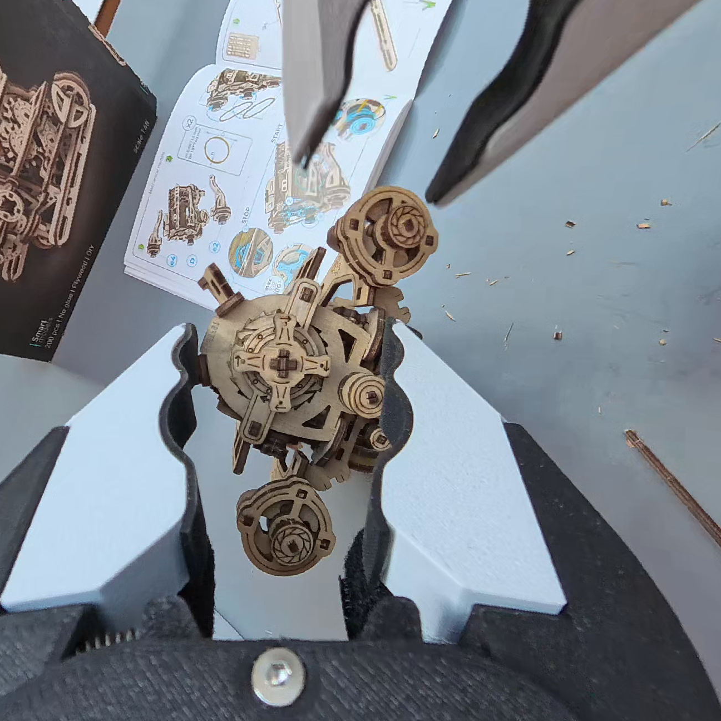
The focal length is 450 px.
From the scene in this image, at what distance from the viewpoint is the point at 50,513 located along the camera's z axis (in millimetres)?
65

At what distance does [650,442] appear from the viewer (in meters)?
0.218

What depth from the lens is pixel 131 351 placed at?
0.891 feet

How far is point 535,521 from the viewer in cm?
7.7

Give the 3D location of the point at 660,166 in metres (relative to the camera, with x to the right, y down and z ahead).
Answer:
(0.135, -0.090, 0.236)

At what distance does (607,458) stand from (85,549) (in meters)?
0.217

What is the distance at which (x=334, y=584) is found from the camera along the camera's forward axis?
22.8 centimetres

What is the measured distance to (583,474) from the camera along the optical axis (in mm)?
220

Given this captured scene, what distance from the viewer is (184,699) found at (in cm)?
4.5

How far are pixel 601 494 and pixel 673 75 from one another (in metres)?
0.201

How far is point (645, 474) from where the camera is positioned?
8.51 inches

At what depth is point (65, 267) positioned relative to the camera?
0.874ft

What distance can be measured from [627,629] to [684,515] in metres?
0.179

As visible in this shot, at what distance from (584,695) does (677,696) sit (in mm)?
11

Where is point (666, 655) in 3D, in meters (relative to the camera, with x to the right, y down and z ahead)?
(0.036, 0.037, 0.062)

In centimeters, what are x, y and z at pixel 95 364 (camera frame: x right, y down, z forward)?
(-18.1, 0.3, 27.5)

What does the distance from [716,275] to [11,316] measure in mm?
366
